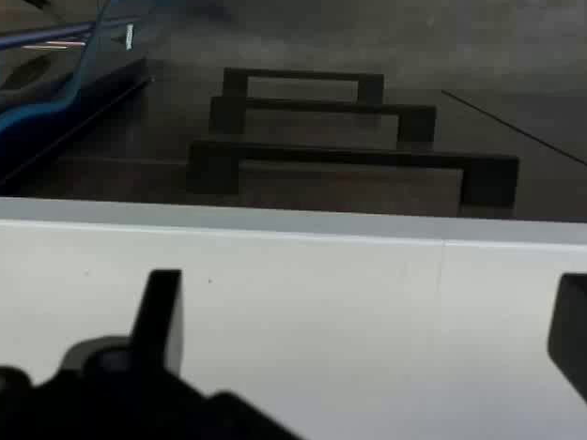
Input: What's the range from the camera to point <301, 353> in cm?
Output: 36.9 cm
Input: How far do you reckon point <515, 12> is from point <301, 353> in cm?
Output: 95.1 cm
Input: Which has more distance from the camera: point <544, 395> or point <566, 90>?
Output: point <566, 90>
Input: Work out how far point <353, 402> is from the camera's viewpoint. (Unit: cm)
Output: 38.1 cm
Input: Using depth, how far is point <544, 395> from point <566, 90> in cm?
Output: 92.2 cm
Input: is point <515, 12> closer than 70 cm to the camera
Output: no
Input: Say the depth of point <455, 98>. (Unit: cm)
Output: 107.3 cm
